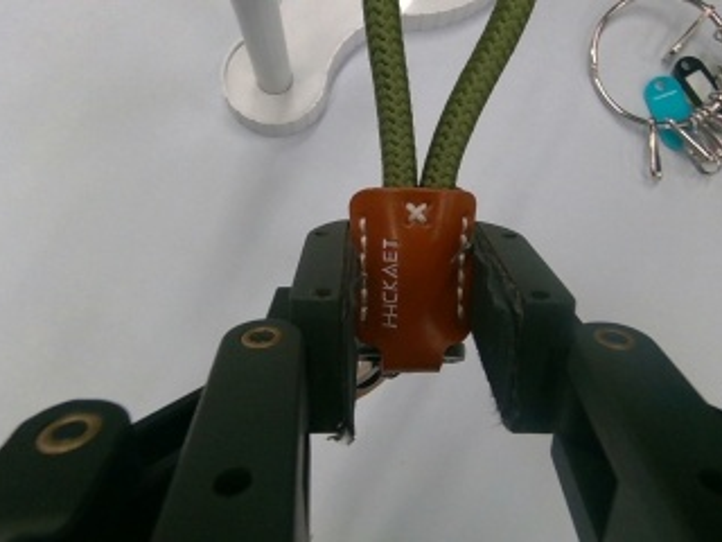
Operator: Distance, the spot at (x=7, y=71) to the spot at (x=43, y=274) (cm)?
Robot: About 11.8 cm apart.
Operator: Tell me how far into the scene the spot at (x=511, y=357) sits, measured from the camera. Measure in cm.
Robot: Estimated at 7.7 cm.
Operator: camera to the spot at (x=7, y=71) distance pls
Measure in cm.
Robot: Roughly 27.9 cm from the viewpoint.
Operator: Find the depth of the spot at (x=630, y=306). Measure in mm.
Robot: Approximately 279 mm.
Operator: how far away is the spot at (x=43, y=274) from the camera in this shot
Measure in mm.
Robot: That's 265 mm.
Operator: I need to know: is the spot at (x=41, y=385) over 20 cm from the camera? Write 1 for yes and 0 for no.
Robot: 1
